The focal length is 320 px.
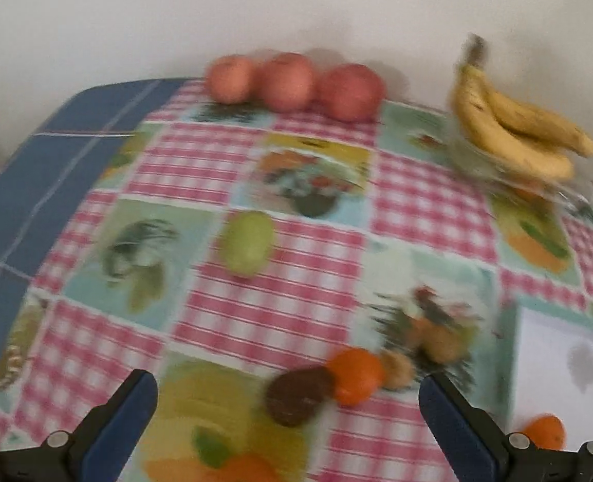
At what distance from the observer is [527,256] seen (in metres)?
0.24

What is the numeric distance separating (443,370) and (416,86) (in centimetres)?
36.0

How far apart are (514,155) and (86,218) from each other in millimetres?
422

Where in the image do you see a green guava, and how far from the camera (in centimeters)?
[246, 242], 21.1 centimeters

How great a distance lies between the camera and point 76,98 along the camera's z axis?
456 mm

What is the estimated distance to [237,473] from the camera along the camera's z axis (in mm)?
132

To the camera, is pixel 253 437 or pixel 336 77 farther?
pixel 336 77

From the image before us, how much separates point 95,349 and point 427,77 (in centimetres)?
47.6

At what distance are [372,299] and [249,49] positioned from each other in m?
0.38

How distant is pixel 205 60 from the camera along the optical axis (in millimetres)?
419

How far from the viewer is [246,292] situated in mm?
224

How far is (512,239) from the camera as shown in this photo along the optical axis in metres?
0.25

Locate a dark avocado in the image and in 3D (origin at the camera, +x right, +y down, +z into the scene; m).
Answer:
[298,396], at (0.001, 0.082, 0.153)

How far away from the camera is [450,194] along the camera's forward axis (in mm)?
284

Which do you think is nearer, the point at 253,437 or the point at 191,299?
the point at 253,437

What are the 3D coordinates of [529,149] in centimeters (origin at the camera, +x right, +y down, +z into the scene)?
(23.0, -9.9, 24.3)

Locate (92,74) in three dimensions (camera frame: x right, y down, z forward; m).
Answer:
(-0.384, -0.338, 0.455)

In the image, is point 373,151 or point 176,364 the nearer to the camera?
point 176,364

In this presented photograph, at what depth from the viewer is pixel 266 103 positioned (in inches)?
13.88
